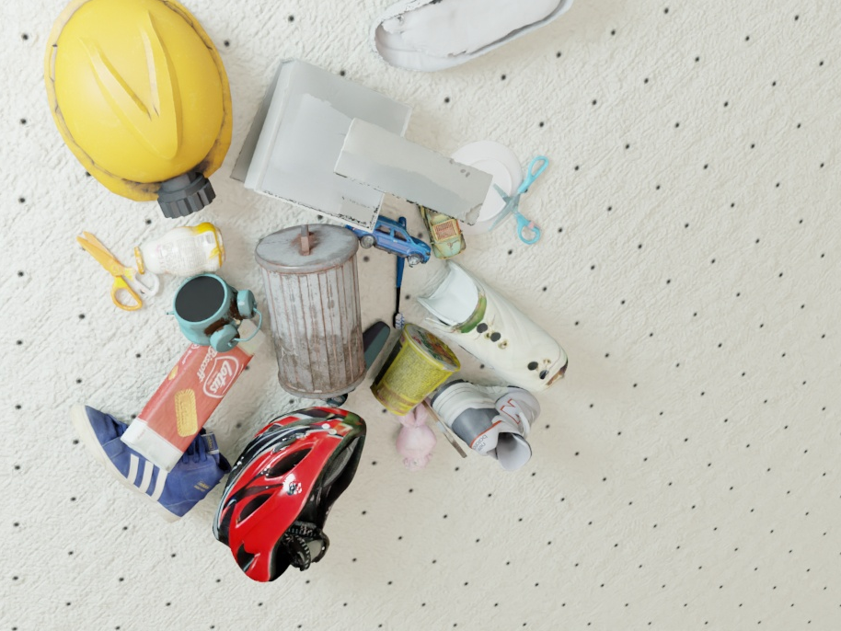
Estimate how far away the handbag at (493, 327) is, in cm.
118.8
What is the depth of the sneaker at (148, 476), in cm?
113.1
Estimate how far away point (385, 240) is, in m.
1.097
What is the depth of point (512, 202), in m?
1.177
